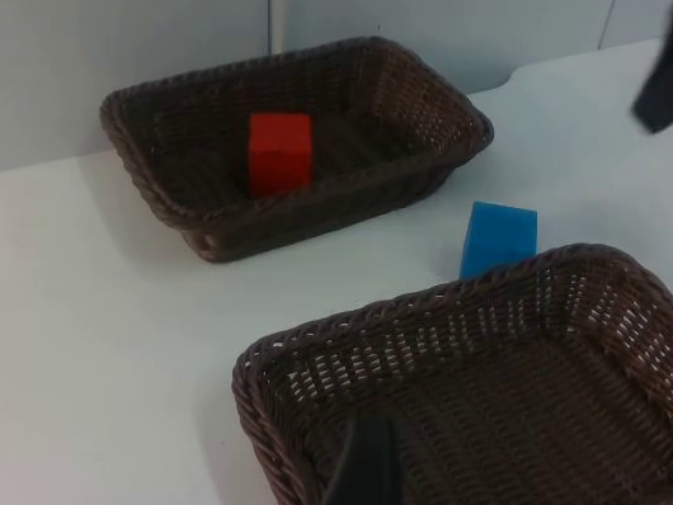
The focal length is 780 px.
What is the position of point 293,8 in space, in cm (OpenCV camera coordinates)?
(-3.8, -21.6, 69.0)

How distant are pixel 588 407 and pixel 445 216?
21.4 centimetres

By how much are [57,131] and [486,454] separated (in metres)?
0.444

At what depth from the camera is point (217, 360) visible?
539 millimetres

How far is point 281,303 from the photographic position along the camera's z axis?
0.582 metres

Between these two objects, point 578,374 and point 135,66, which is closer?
point 578,374

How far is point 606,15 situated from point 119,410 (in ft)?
2.210

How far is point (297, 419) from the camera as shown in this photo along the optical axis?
0.485 metres

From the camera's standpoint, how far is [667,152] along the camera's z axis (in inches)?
29.82

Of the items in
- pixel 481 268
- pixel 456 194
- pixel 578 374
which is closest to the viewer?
pixel 578 374

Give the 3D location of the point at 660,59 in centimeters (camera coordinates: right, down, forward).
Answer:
(17.7, -10.6, 43.3)

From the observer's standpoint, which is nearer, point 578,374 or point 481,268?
point 578,374

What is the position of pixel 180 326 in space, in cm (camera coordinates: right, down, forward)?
(-11.2, 5.4, 55.9)

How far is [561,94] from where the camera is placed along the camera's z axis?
2.702 feet

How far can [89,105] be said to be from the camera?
0.665 m

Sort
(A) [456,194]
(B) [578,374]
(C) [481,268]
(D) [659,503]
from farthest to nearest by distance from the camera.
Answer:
(A) [456,194], (C) [481,268], (B) [578,374], (D) [659,503]

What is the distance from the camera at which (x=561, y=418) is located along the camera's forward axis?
50.8cm

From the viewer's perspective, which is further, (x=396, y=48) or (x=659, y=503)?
(x=396, y=48)

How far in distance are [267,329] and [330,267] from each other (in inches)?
3.21

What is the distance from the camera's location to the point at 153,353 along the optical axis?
1.773 ft

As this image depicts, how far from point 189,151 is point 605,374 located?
386mm

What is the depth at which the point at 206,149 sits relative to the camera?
0.689 meters
